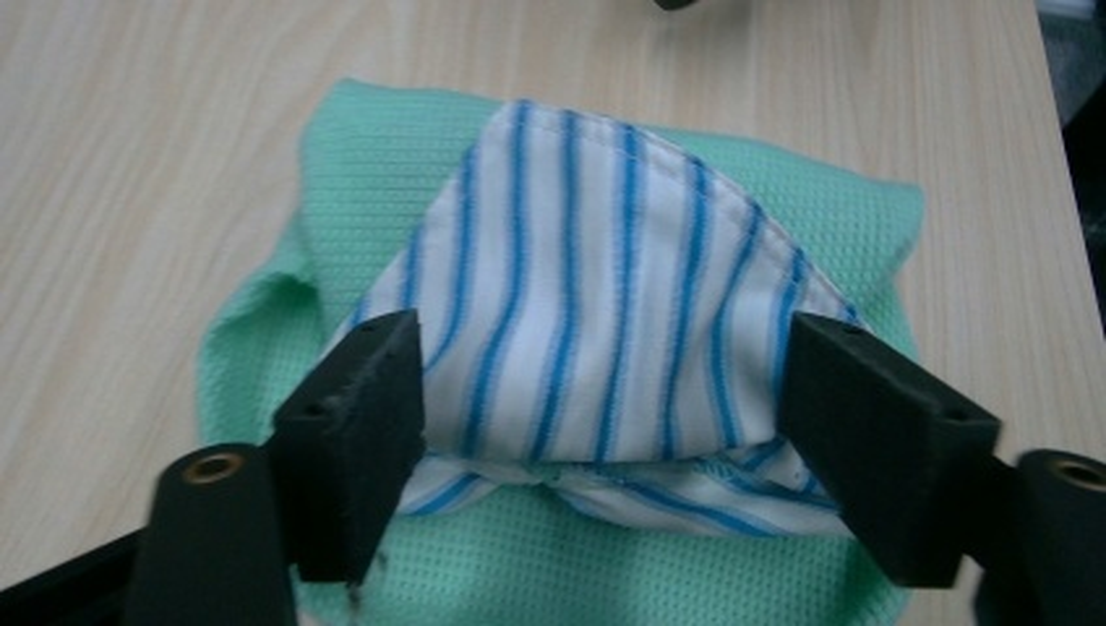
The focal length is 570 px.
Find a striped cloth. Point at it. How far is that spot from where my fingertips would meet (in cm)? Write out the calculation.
Where the fingertips would meet: pixel (604, 345), depth: about 11.2 cm
Striped cloth: pixel (603, 280), depth: about 10.0 cm
Forward = object depth - fingertip depth = 10.0 - 11.2 = -1.2 cm
Right of the fingertips: about -0.1 cm
Down from the fingertips: about -1.2 cm
Distance = sqrt(forward^2 + right^2 + down^2) = sqrt((-1.2)^2 + (-0.1)^2 + (-1.2)^2) = 1.7 cm
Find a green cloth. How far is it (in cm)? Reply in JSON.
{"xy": [512, 562], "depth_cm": 13.5}
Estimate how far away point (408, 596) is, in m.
0.132
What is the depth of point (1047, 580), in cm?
5.1
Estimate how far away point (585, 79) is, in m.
0.186
